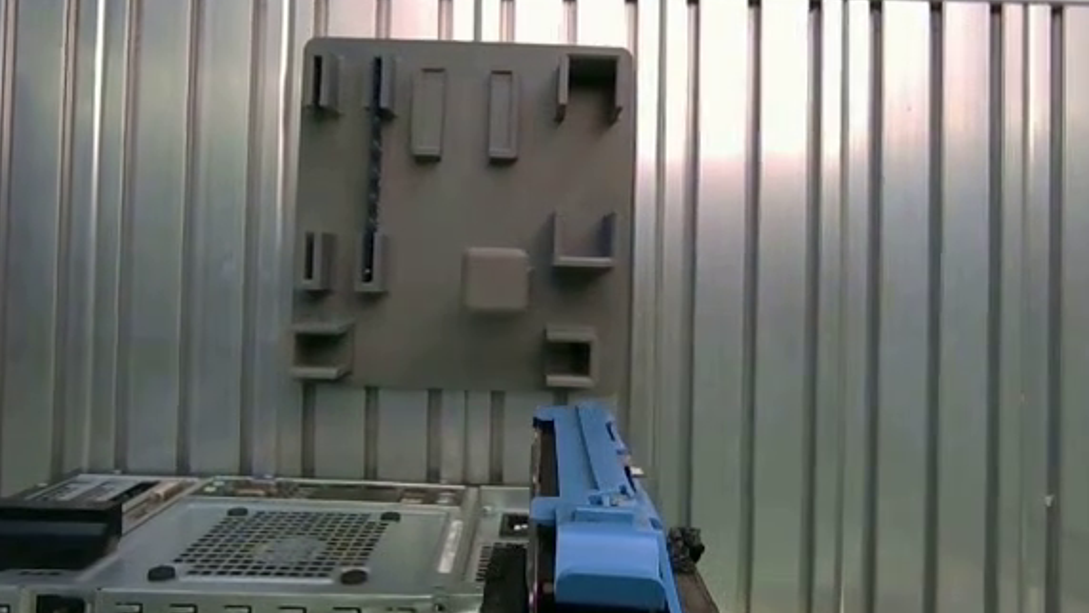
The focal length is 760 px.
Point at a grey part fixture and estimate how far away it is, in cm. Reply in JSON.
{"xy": [465, 214], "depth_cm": 46.5}
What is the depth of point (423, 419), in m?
0.472
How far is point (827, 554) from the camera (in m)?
0.475
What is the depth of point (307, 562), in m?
0.333
